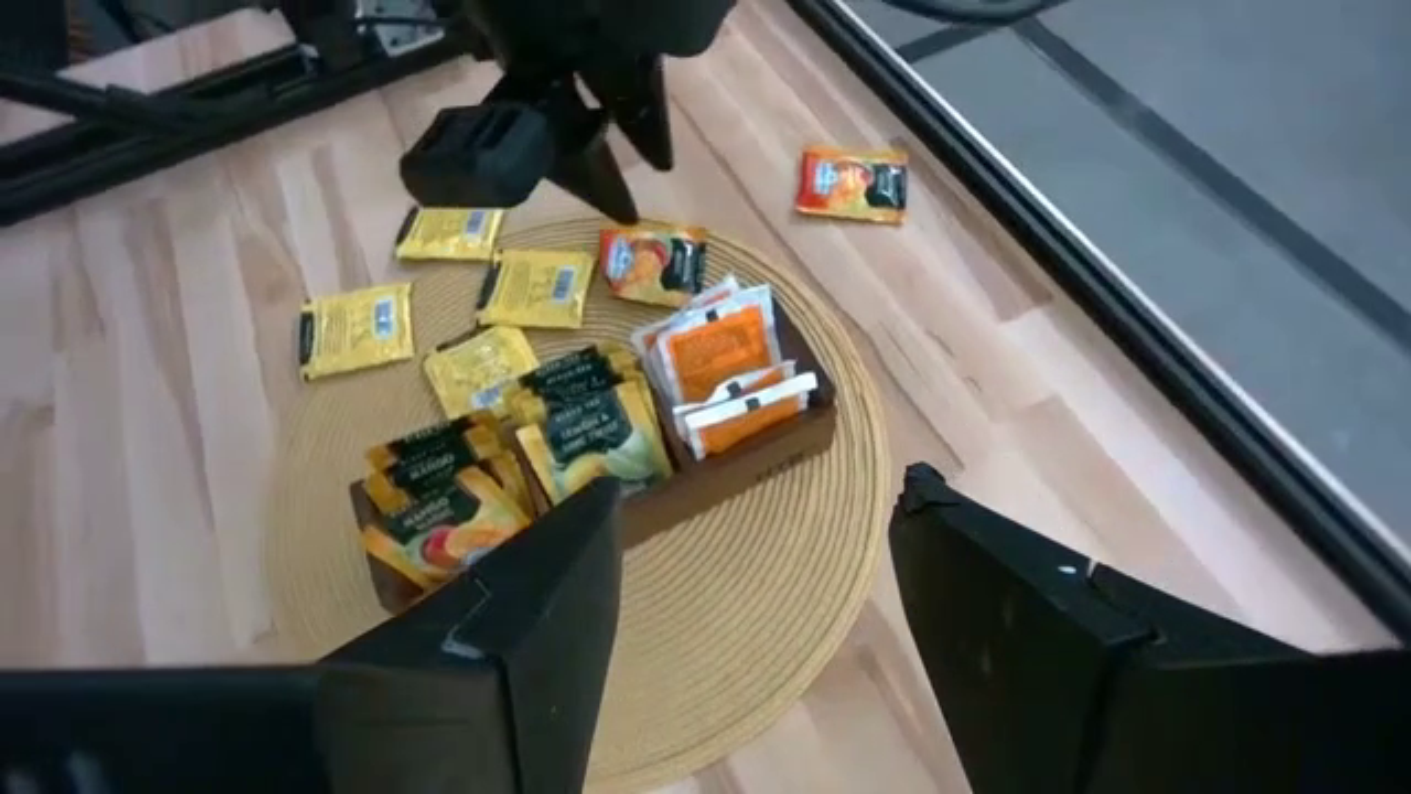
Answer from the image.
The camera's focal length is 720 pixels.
<question>will need to grip the edge-on yellow sachet at (356,323), how wide is it
(Unit: centimeters) Roughly is fine.</question>
<answer>8</answer>
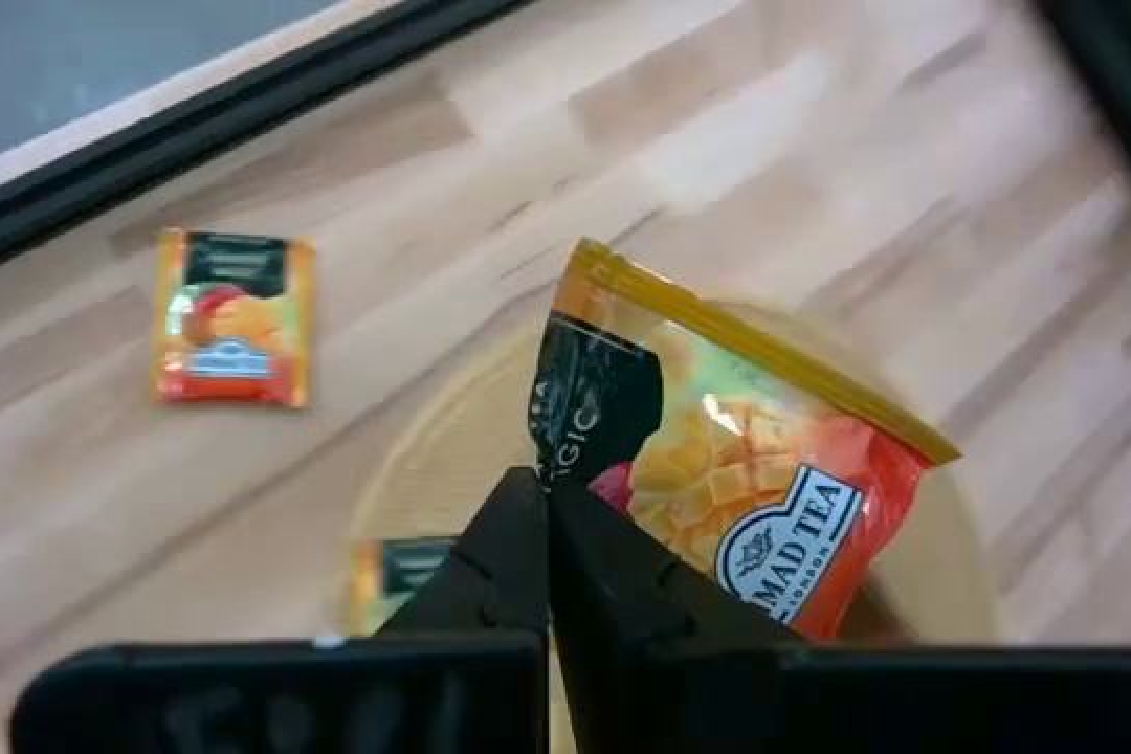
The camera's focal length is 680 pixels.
<question>will need to grip the orange tea sachet at (235,279), how wide is it
(Unit: centimeters) Roughly is fine.</question>
<answer>6</answer>
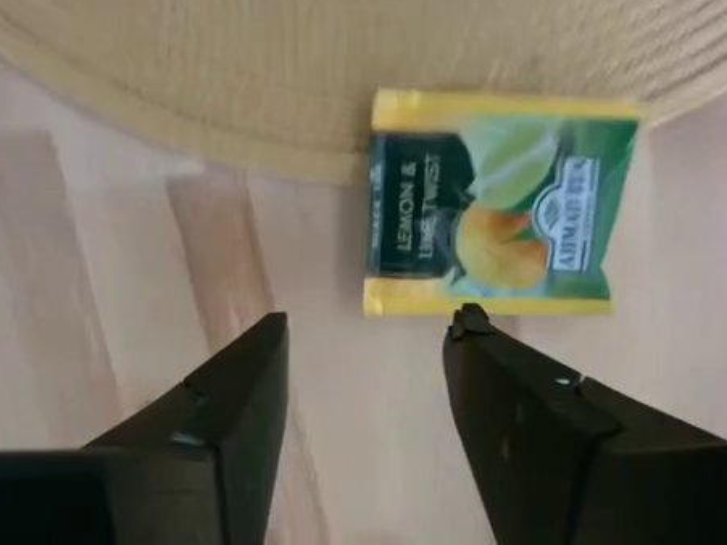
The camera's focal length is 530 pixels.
<question>will need to grip the green-and-yellow tea sachet at (498,168), how wide is it
(Unit: centimeters) Roughly is fine.</question>
<answer>7</answer>
